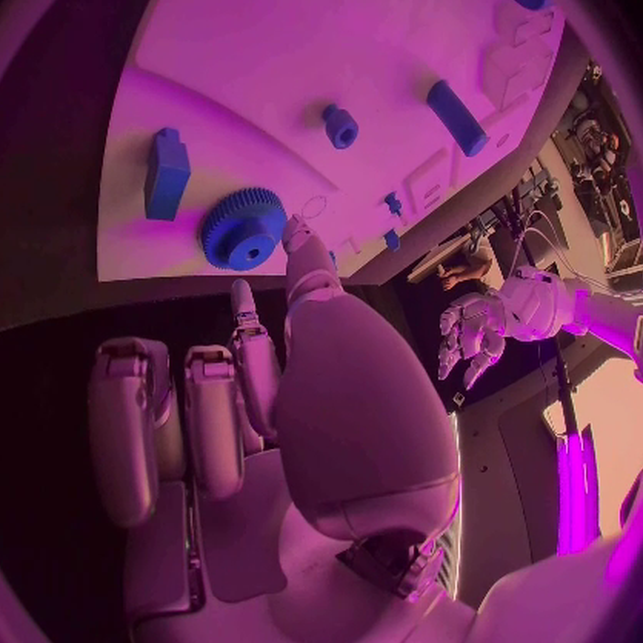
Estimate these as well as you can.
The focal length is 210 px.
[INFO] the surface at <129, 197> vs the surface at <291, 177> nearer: The surface at <129, 197>
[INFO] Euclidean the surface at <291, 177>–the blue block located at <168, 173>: 3.2 inches
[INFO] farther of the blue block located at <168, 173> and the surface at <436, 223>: The surface at <436, 223>
